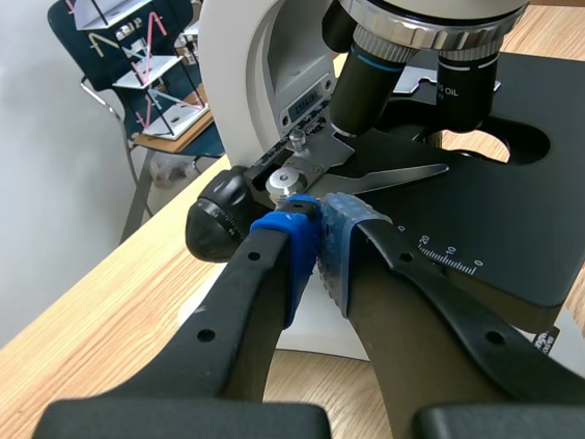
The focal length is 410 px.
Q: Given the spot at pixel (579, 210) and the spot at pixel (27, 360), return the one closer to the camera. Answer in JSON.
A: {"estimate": "spot at pixel (579, 210)"}
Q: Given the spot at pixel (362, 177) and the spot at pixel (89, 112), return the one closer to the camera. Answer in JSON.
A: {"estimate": "spot at pixel (362, 177)"}
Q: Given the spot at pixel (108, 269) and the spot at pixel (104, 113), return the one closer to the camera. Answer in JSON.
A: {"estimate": "spot at pixel (108, 269)"}
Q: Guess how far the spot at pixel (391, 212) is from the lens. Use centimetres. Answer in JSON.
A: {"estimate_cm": 16.1}
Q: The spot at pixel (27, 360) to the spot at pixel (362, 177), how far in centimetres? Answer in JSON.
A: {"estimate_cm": 38.5}
